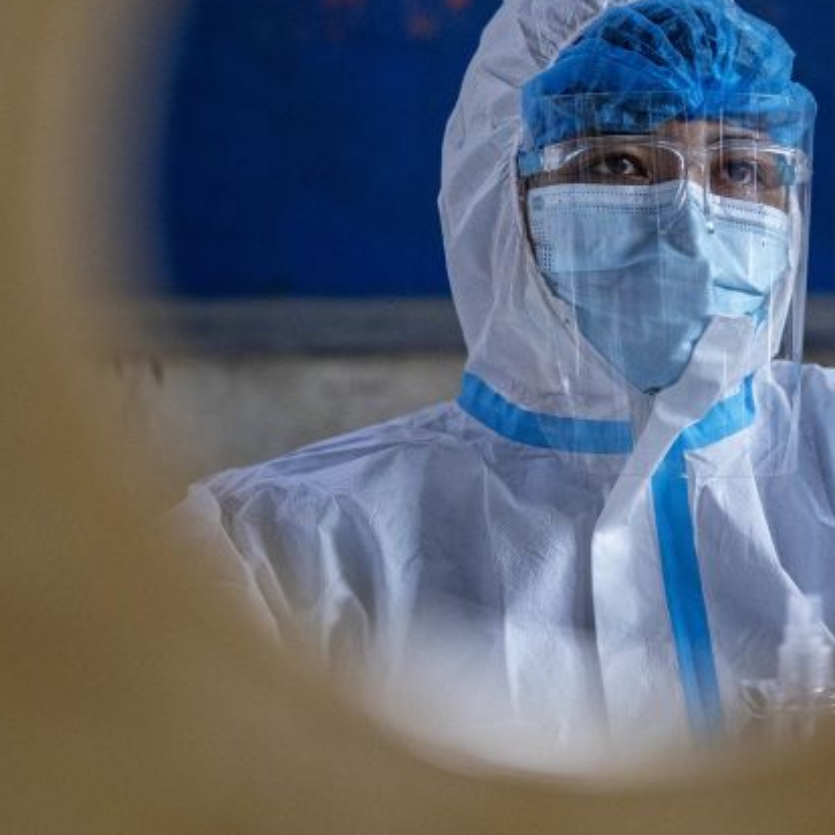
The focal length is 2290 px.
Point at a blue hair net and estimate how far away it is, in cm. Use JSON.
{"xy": [668, 73], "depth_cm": 121.1}
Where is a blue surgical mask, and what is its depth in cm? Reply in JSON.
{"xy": [656, 267], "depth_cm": 119.0}
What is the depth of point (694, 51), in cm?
122.6
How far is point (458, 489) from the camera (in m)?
1.228
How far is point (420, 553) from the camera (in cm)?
119.2
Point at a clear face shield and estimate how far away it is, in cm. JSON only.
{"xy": [680, 261], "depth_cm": 118.6}
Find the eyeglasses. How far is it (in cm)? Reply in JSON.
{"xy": [672, 164], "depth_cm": 121.3}
